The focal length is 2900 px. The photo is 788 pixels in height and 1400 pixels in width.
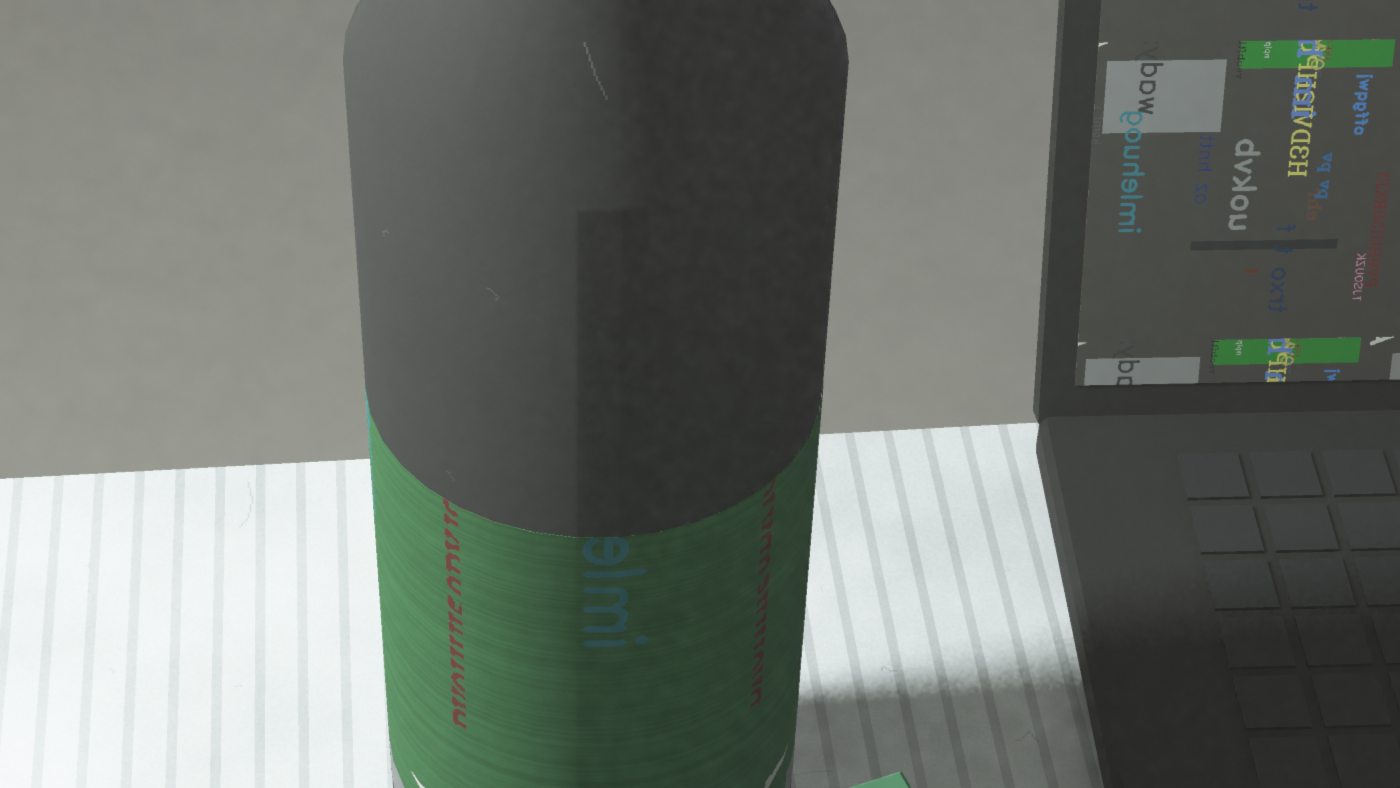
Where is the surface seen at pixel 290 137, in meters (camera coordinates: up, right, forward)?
(0.179, -0.285, 2.021)

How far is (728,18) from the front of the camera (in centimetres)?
47.4

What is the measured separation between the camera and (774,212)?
491 millimetres

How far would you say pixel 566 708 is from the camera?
560 mm

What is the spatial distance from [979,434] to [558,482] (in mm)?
274

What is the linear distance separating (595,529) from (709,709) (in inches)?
2.44

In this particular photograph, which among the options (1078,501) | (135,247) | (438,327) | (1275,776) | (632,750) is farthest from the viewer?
(135,247)

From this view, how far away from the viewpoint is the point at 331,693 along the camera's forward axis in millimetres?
701

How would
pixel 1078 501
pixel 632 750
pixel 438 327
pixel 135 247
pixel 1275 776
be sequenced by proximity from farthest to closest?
pixel 135 247 → pixel 1078 501 → pixel 1275 776 → pixel 632 750 → pixel 438 327

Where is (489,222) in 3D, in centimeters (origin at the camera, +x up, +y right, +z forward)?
(2.8, -3.5, 48.0)

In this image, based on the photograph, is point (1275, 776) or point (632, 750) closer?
point (632, 750)

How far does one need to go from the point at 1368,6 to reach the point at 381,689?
0.295 meters

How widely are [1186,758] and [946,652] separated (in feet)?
0.226

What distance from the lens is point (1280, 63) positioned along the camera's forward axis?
28.43 inches

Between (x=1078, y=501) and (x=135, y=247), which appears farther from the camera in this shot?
(x=135, y=247)

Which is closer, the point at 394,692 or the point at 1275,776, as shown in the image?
the point at 394,692

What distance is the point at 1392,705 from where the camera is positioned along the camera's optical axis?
69.1cm

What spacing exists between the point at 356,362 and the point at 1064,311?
1153 millimetres

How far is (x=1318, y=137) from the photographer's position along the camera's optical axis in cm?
73.1

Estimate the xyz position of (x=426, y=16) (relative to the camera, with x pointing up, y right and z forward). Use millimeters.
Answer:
(62, -45, 478)

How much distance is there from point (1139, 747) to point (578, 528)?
206 millimetres

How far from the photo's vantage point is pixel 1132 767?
67.5cm

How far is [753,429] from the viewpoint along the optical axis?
52.4 centimetres
